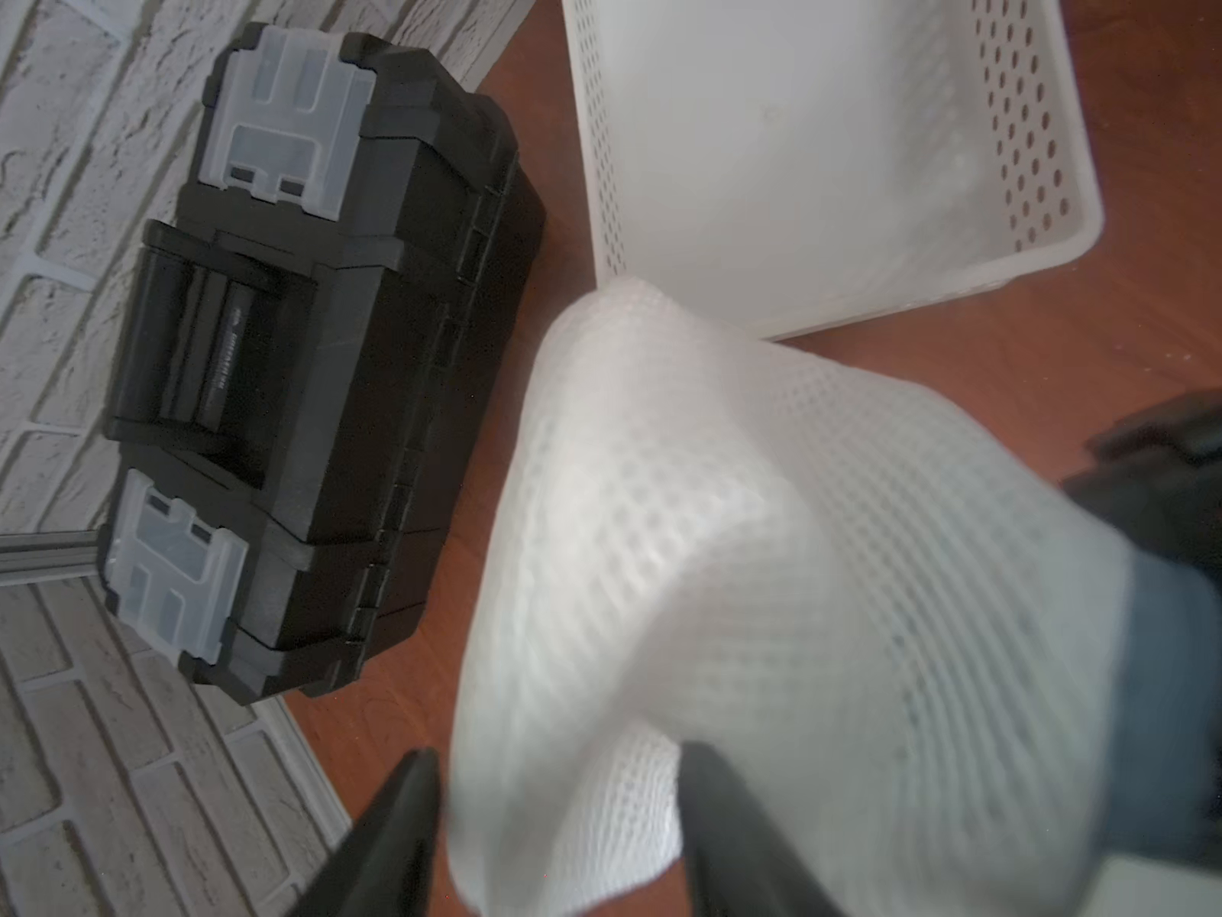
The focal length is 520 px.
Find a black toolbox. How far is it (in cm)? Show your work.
Position in the image: (322, 307)
Edge pixels: (201, 681), (401, 47)
Size in pixels = √((401 − 201)² + (681 − 47)²) = 665 px
Actual size ≈ 40.9 cm
Depth = focal length × actual size / size in pixels = 520 × 40.9 / 665 = 32.0 cm
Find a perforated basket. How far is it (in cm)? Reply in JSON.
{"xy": [836, 157], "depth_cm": 36.8}
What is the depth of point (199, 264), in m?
0.339
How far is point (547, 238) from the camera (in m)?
0.458
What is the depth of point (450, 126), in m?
0.321
